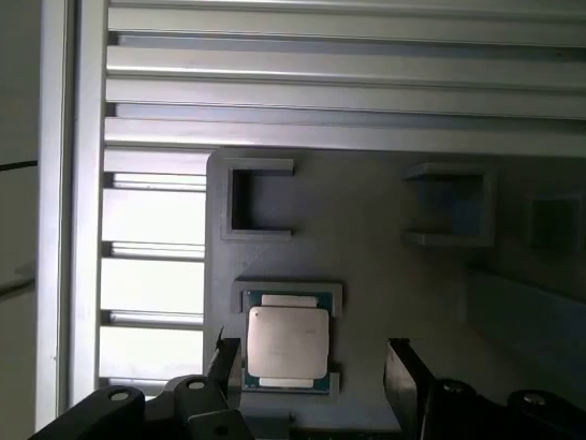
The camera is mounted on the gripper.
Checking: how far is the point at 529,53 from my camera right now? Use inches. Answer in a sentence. I'd say 9.4 in.
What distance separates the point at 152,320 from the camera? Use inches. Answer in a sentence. The camera is 9.5 in from the point at 152,320.
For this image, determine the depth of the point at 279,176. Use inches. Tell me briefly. Depth: 9.1 in.
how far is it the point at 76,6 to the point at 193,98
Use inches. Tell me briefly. Best guess: 3.3 in.
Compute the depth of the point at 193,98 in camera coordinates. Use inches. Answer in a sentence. The depth is 9.3 in.
